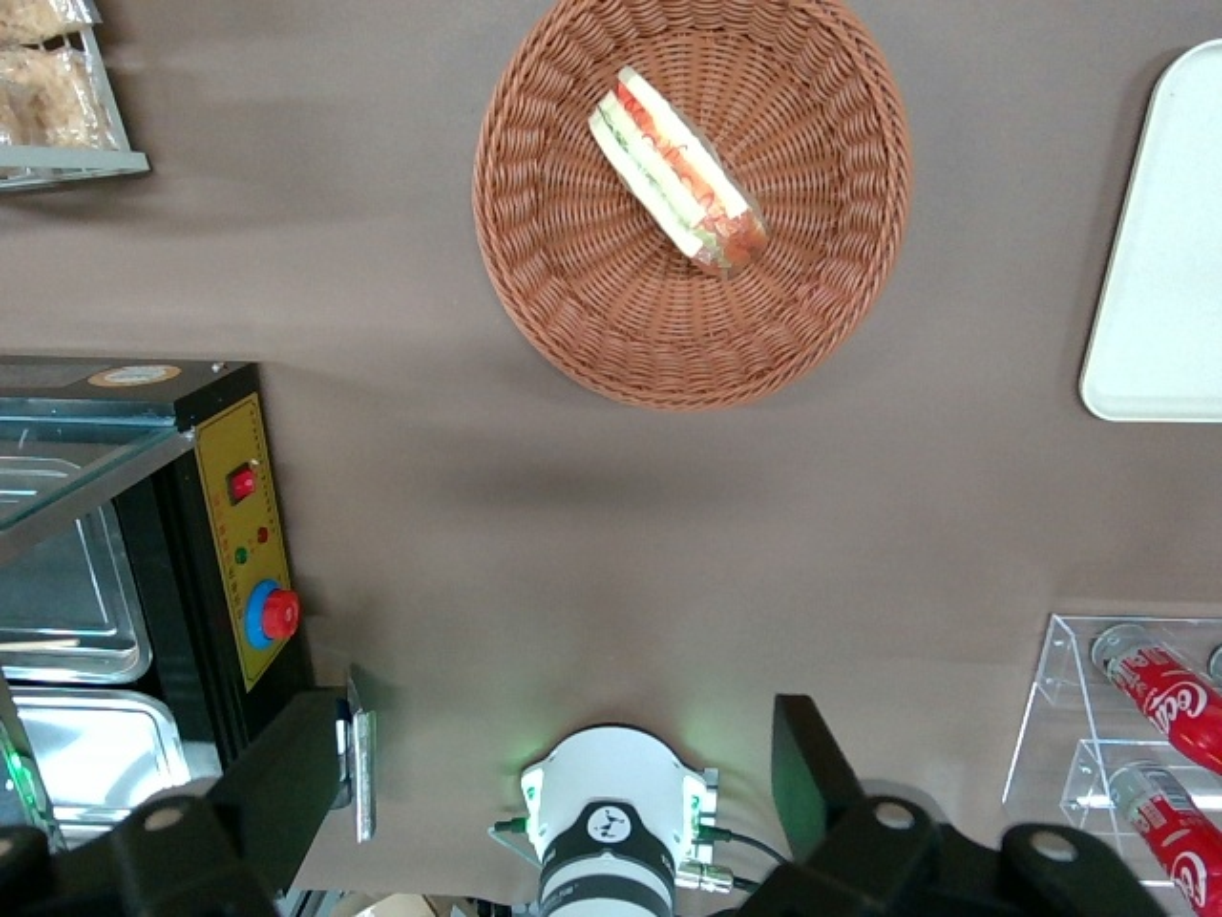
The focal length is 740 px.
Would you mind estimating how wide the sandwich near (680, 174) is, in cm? 5.1 cm
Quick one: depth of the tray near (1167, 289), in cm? 55.5 cm
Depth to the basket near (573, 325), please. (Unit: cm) 55.9 cm
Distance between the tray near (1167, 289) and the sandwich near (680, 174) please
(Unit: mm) 395 mm
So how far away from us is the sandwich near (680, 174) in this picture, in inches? 17.6 in
